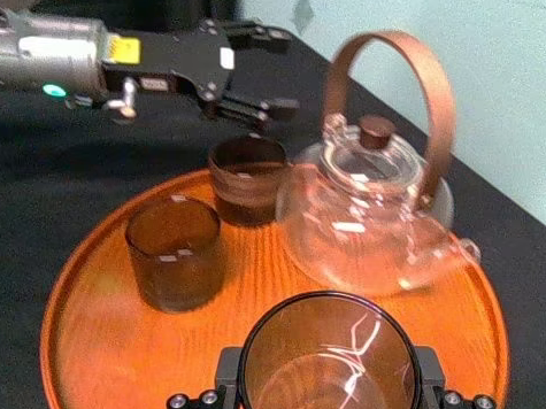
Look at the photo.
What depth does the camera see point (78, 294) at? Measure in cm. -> 34.6
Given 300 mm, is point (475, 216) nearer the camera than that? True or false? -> false
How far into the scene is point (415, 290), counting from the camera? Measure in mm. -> 357
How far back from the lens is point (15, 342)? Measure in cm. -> 32.0
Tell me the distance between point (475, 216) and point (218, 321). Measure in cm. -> 27.5
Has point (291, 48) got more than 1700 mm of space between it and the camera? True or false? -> false
